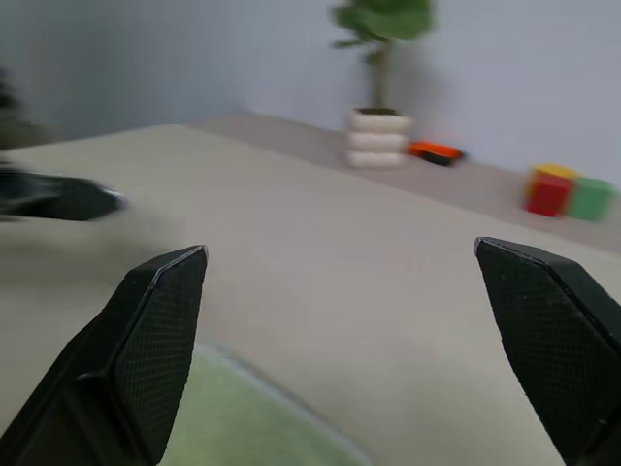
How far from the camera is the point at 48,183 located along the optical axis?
22.3 centimetres

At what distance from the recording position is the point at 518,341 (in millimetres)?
82

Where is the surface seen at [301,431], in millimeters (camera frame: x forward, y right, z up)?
(192, -3, -101)

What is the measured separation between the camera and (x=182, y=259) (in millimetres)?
86

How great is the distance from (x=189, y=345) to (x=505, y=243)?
0.079 metres

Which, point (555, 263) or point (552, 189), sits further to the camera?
point (552, 189)

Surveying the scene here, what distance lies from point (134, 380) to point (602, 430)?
0.076 meters

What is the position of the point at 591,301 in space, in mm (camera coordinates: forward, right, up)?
(64, 48, -12)

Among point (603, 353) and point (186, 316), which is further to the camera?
point (186, 316)

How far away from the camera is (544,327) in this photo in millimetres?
73

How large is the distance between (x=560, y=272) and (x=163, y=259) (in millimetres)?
79

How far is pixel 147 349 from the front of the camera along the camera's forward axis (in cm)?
6.6

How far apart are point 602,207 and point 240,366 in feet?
1.459

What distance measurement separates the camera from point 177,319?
80 millimetres

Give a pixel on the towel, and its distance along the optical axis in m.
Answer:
(242, 417), 0.196 m

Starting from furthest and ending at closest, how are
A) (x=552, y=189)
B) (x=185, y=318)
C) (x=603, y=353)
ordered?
(x=552, y=189) → (x=185, y=318) → (x=603, y=353)

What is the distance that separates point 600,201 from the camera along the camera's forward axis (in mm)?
435

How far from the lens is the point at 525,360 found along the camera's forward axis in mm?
79
